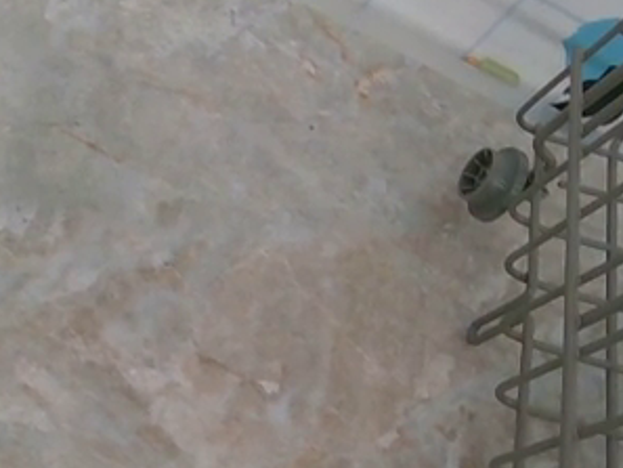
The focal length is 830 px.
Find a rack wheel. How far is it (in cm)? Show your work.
Location: (491, 183)
Opposite edges: (468, 204), (522, 151)
Size in the image = √((522 - 468)² + (204 - 151)²) = 76 px
True size ≈ 3.3 cm
Depth = focal length · true size / size in the image = 830 · 3.3 / 76 = 36.0 cm
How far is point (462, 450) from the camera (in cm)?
34.1
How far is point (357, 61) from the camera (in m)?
0.41
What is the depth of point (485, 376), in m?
0.36
